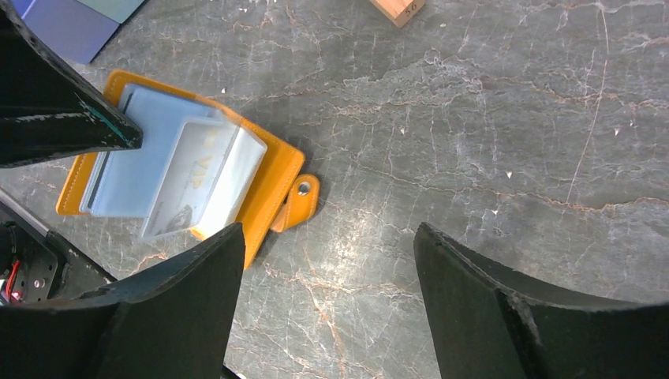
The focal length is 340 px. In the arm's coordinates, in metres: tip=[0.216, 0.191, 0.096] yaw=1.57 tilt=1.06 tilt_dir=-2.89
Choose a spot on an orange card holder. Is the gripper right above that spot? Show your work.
Orange card holder: at (279, 203)
Spot straight below the gripper: (385, 230)
Offset right in the picture ≈ -0.072 m
Offset up in the picture ≈ 0.019 m
Picture right, in the arm's axes = (cos(yaw), sin(yaw)) = (cos(1.57), sin(1.57)) = (0.001, 1.000)
Picture up, in the arm's axes = (-sin(yaw), cos(yaw)) = (-1.000, 0.001)
Move = offset right * picture right + offset up * picture up = -0.072 * (0.001, 1.000) + 0.019 * (-1.000, 0.001) = (-0.019, -0.072) m
Target = tip + move = (0.216, 0.191) + (-0.019, -0.072) = (0.197, 0.119) m
Distance to move = sqrt((-0.019)^2 + (-0.072)^2) = 0.074 m
Lined up (within 0.02 m)? 0.074 >= 0.02, so no
